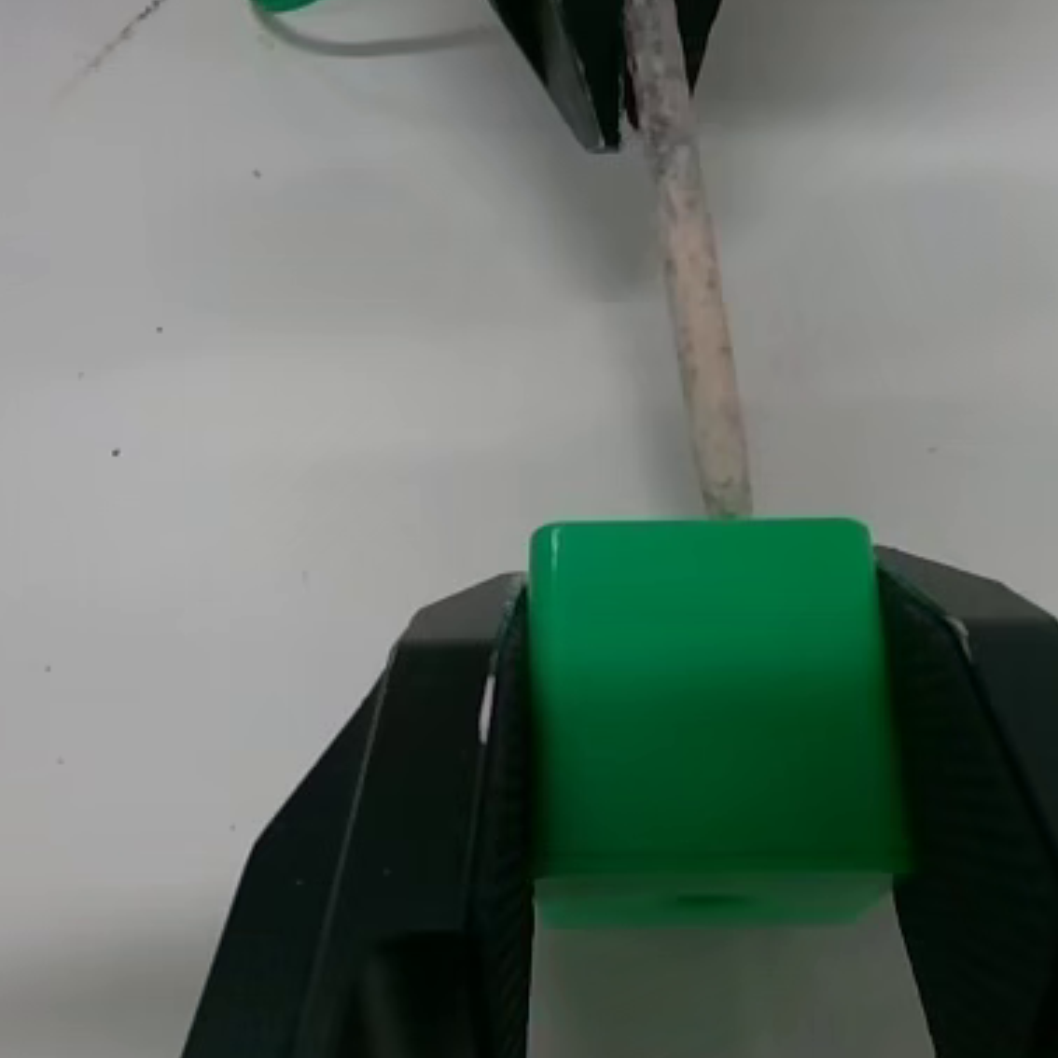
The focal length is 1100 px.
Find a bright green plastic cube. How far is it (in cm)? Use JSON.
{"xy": [715, 771], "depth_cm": 7.7}
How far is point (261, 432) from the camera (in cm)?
11.9
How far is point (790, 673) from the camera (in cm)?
8.0
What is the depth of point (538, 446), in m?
0.12
